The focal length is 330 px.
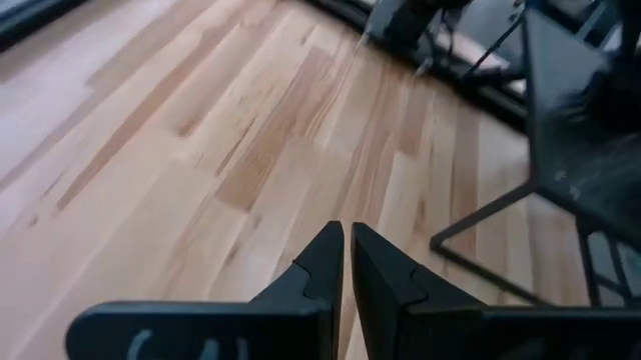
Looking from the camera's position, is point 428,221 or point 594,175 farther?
point 428,221

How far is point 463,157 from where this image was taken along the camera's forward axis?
0.479 meters

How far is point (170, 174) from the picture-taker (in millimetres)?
307

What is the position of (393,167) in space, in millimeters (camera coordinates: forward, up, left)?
(417, 20, -90)

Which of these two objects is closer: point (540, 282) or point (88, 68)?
point (88, 68)

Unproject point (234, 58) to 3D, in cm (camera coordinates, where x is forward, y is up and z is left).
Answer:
(40.9, 15.8, 11.1)

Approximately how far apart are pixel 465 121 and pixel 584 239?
25.4 centimetres

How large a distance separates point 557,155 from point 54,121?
0.449 metres

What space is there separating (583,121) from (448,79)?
0.255m

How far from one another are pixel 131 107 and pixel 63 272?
167 mm

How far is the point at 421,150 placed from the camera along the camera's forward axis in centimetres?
45.3

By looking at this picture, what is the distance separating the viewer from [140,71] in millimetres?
349

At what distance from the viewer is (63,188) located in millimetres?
268

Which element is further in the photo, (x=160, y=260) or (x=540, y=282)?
(x=540, y=282)

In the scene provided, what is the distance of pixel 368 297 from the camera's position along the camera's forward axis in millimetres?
84

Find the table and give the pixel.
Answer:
(347, 249)

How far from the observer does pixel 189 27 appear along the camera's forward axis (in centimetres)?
40.5

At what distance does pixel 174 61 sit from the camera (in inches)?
14.67
